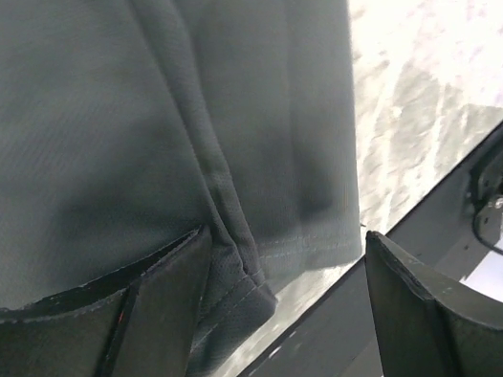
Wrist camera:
The camera sees the grey cloth located at (173,94) at a depth of five inches.
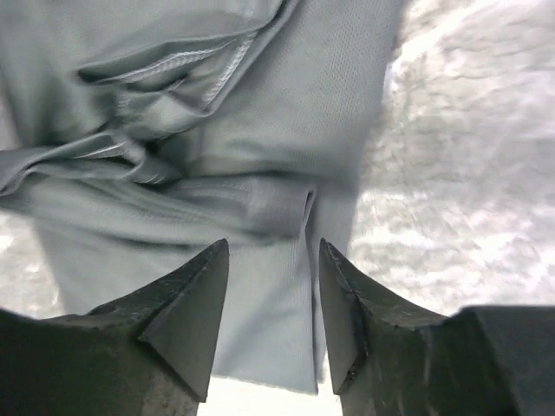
The camera sees the grey cloth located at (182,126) at a depth of six inches.
